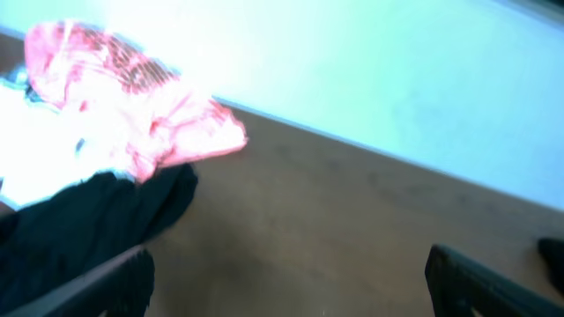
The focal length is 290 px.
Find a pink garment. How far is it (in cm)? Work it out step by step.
Position in the image: (169, 127)
Edges: (26, 35), (202, 158)
Apparent size = sqrt((202 - 26)^2 + (158 - 35)^2) = 215 px
True size: about 36.3 cm
Distance = focal length * true size / apparent size = 290 * 36.3 / 215 = 49.0 cm
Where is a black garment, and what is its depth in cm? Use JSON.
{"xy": [67, 233], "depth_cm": 29.8}
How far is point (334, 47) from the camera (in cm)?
54.2
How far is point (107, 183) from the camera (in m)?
0.337
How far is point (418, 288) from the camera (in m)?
0.456
